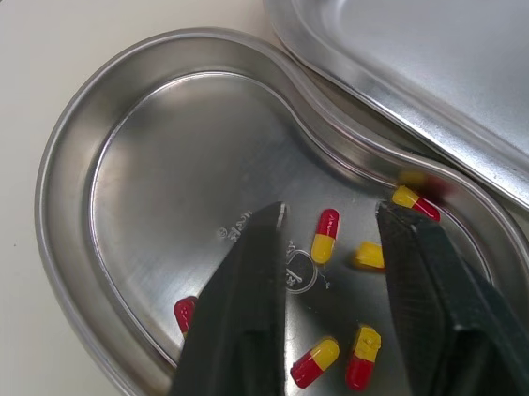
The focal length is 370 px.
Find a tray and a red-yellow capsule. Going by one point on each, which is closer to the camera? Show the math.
Tray: at (201, 127), depth ≈ 15.4 cm
Red-yellow capsule: at (405, 197), depth ≈ 13.1 cm
Comparison: 13.1 < 15.4
Closer: red-yellow capsule
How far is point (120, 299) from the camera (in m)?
0.133
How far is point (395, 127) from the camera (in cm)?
12.8
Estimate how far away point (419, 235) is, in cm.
7.5
